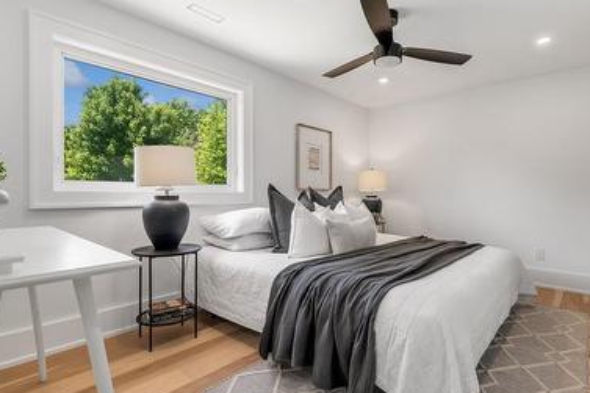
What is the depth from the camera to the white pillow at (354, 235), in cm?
245.3
